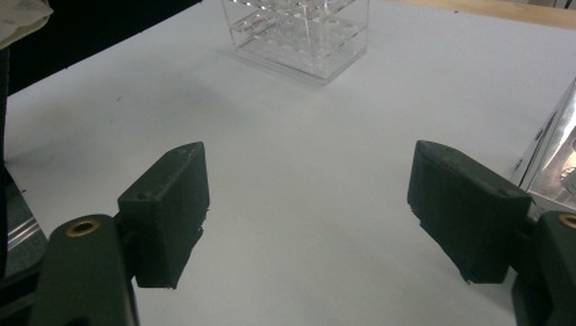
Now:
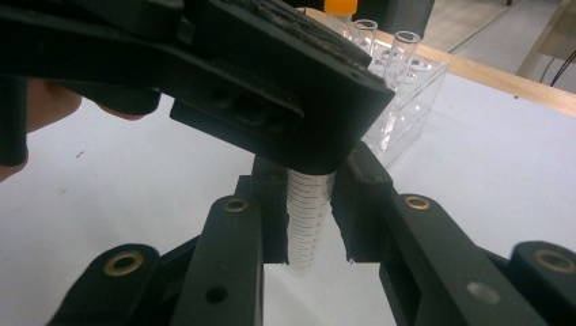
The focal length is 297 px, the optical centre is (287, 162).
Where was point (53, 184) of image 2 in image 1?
[105, 117]
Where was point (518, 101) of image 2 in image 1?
[459, 15]
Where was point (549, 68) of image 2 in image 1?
out of view
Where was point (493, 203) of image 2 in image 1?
[415, 86]
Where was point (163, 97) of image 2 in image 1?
[172, 56]
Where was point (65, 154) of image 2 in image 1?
[109, 100]
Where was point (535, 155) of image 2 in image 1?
[459, 51]
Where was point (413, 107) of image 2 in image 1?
[352, 26]
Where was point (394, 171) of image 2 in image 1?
[342, 77]
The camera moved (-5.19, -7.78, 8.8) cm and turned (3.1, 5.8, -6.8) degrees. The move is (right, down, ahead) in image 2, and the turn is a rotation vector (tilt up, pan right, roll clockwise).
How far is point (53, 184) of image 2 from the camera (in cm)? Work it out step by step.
In image 1: (105, 117)
Lens distortion: small
With the camera's turn undone = (105, 117) rotated by (-3.1, -5.8, 6.8) degrees = (69, 106)
Shift in y = 106 - 184 = -78 px
Pixels from centre = 106 - 162 = -56 px
Depth = (focal length * move down - pixels from centre * move ahead) / shift = (297 * (-7.78) - (-56) * 8.8) / (-78) = (-2310.66 - (-492.8)) / (-78) = -1817.86 / (-78) = 23.3 cm
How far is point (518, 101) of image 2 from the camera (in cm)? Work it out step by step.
In image 1: (459, 15)
Lens distortion: small
With the camera's turn undone = (459, 15) rotated by (-3.1, -5.8, 6.8) degrees = (432, 59)
Shift in x = 432 - 518 = -86 px
Pixels from centre = 432 - 287 = 145 px
Depth = (focal length * move right - pixels from centre * move ahead) / shift = (297 * (-5.19) - 145 * 8.8) / (-86) = (-1541.43 - 1276) / (-86) = -2817.43 / (-86) = 32.8 cm
